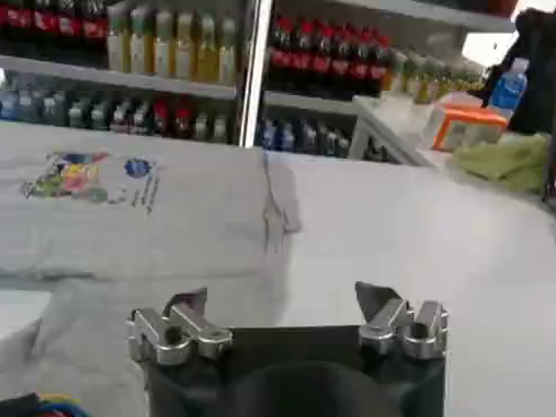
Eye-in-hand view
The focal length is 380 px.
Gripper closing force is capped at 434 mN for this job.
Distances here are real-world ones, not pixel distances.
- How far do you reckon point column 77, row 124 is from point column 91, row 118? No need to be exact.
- 5 centimeters
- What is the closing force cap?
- The gripper's closing force is capped at 434 mN.
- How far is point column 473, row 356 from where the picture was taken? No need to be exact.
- 32 centimeters
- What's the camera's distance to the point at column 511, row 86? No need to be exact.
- 91 centimeters
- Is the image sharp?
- No, it is rather soft and blurry, so fine details such as small print can't be read.
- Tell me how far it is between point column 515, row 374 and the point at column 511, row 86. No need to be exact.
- 83 centimeters
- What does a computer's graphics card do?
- It processes and renders images so they can be shown on a display.
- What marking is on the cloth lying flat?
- It has a colorful printed design with a small blue round mark and some lettering beside it.
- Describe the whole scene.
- A gripper with metal-linked dark fingers points over a white table where a pale grey printed garment is spread out. Behind the table are shelves filled with rows of bottled drinks, and to the right is another surface holding an orange and white box, a green cloth and a bottle.
